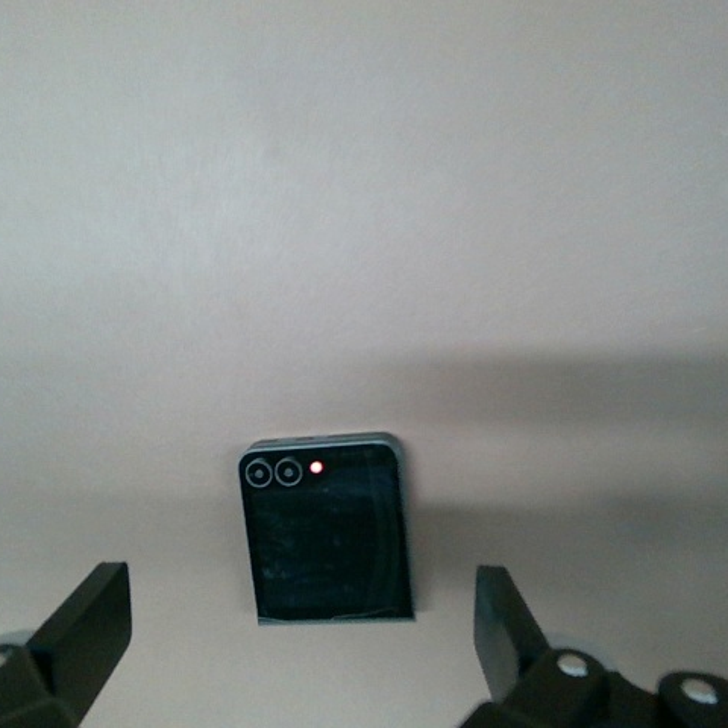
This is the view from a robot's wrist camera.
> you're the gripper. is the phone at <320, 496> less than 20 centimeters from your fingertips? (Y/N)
Y
